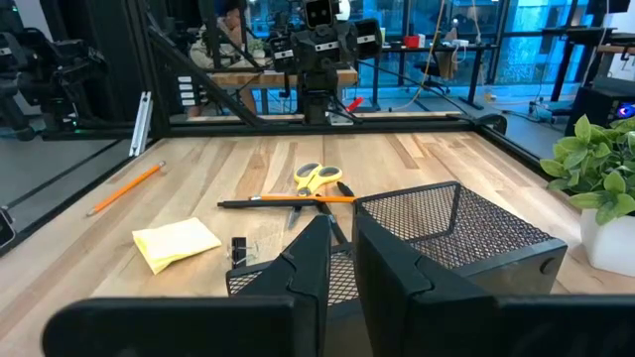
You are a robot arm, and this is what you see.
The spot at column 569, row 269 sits 32.4cm from the camera.
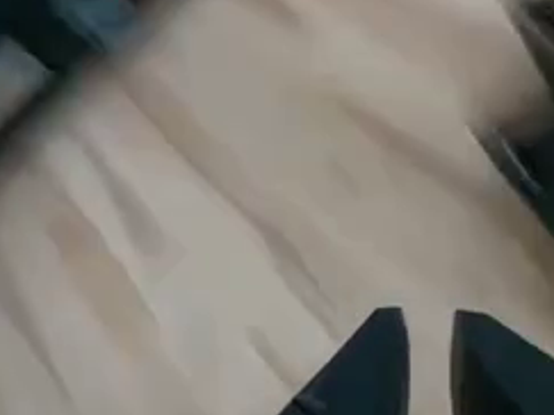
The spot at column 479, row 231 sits 43.0cm from the camera.
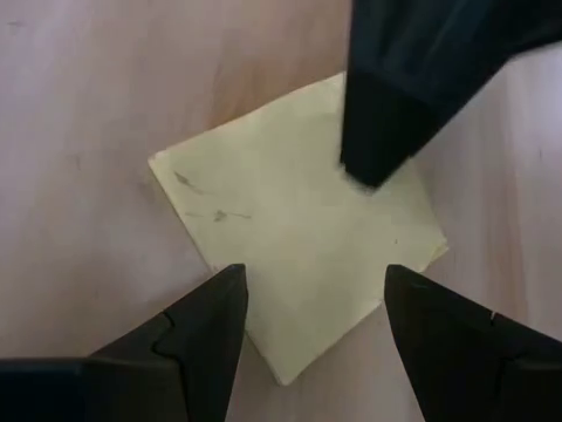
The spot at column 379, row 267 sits 12.6cm from the camera.
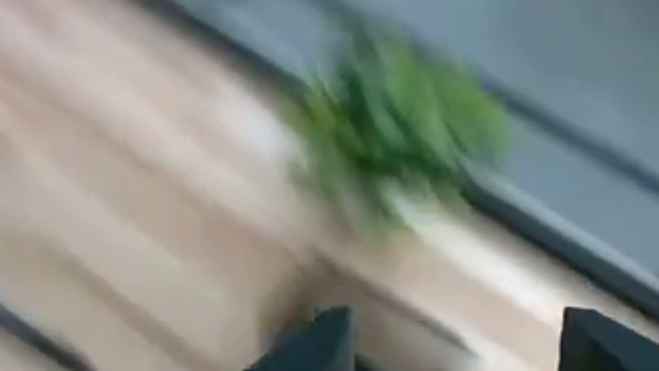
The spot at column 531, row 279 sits 49.9cm from the camera.
